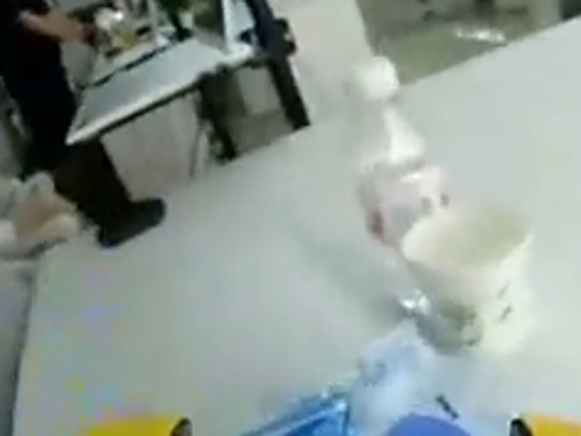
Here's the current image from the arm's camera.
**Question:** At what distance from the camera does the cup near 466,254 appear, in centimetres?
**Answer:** roughly 28.4 centimetres

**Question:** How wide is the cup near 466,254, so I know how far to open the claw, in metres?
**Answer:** roughly 0.066 metres

